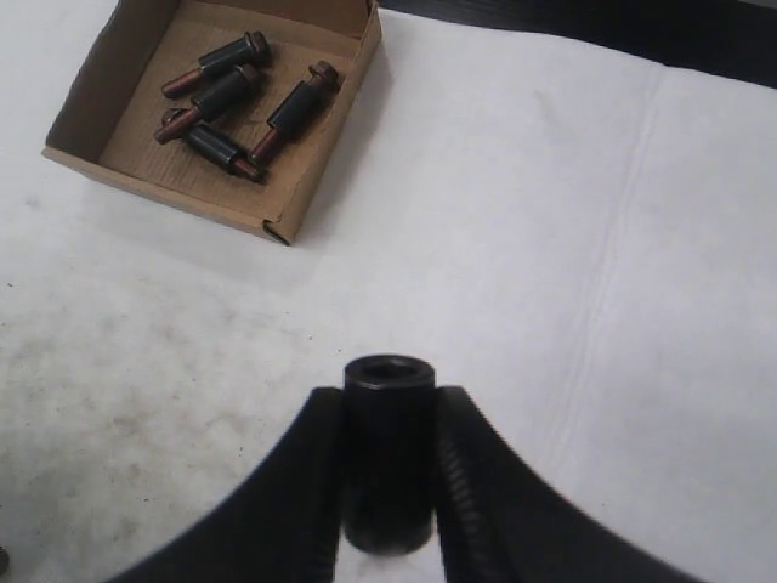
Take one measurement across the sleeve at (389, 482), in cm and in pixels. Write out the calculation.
Physical size ≈ 3.6 cm
Edges: (389, 355), (389, 555)
Size in pixels = 555 - 355 = 200 px
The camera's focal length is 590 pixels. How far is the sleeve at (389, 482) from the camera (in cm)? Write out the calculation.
Distance from the camera = focal length × physical size / size in pixels = 590 × 3.6 / 200 = 10.6 cm
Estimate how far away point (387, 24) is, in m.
0.38
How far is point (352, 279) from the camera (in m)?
0.34
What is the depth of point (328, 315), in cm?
33.4
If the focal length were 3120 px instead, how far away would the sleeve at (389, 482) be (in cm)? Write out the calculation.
Distance from the camera = focal length × physical size / size in pixels = 3120 × 3.6 / 200 = 56.2 cm
